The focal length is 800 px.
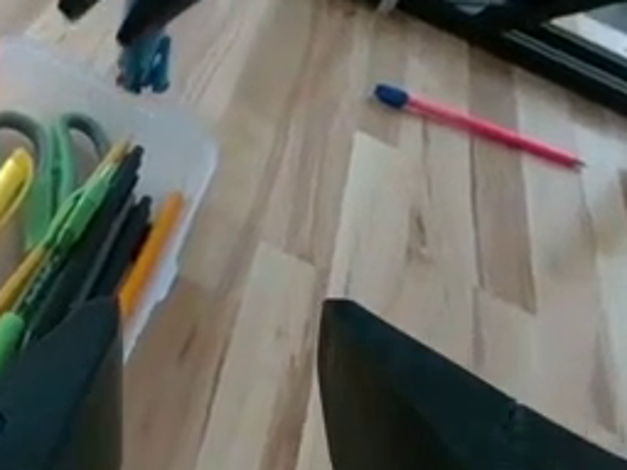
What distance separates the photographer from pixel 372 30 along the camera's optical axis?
0.68m

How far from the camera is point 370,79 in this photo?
0.62 m

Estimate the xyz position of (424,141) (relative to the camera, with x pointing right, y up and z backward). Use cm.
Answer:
(7.6, 6.7, -59.3)

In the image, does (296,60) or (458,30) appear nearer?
(296,60)

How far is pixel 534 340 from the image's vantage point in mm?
497

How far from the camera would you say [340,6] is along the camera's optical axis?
0.68 metres

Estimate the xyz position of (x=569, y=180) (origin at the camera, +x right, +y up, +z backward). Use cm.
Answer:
(18.8, 4.2, -64.8)

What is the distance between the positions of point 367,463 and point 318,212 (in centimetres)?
39.6

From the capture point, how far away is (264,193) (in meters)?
0.47

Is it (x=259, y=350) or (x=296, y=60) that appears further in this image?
(x=296, y=60)

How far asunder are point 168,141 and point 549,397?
0.25 metres

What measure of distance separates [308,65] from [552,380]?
27.1 cm

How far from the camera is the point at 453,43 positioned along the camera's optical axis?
0.73m

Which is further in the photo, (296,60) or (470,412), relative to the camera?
(296,60)

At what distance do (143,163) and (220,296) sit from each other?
3.31 inches

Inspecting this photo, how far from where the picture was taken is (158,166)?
16.65 inches

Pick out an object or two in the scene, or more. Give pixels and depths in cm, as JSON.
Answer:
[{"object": "table", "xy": [549, 247], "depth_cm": 57.2}]

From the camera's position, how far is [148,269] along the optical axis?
0.38 metres
